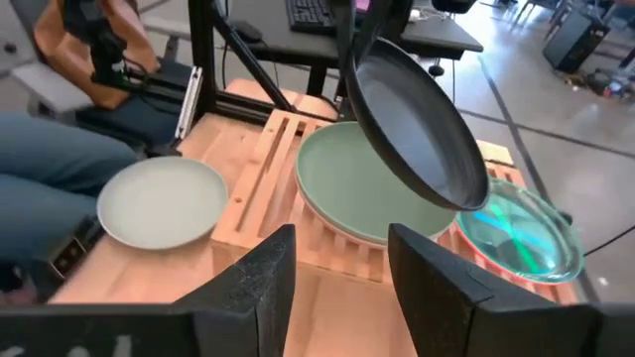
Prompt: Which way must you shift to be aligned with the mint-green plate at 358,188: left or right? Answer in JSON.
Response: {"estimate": "right"}

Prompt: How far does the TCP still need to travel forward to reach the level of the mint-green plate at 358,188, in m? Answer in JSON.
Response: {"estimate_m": 0.254}

